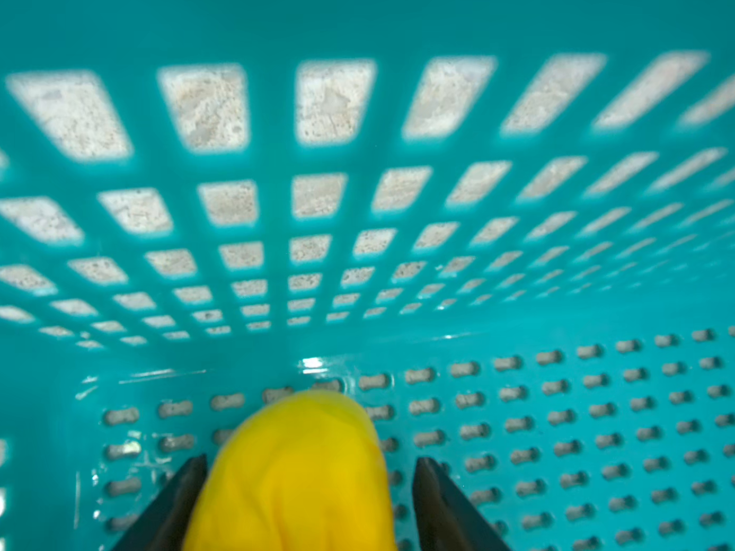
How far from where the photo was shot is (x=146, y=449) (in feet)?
0.316

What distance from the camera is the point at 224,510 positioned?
0.228 ft

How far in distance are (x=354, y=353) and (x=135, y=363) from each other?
6.6cm

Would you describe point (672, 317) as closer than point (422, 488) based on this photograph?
No

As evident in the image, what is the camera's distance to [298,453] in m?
0.076

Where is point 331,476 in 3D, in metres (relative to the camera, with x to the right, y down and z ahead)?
(-0.008, 0.039, 0.074)

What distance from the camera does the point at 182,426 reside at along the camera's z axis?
99 mm

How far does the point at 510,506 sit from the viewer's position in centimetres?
12.2

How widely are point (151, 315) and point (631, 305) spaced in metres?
0.153

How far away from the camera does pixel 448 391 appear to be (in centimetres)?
12.2

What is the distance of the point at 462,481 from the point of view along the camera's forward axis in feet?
0.391

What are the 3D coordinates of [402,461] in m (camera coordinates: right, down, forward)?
(0.010, 0.054, 0.115)

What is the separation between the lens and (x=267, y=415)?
82 mm

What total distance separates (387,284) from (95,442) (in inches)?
3.70

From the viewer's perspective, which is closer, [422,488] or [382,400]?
[422,488]

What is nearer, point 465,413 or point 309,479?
point 309,479

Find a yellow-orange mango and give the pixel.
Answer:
[291, 491]

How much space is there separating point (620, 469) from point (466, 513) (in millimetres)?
89
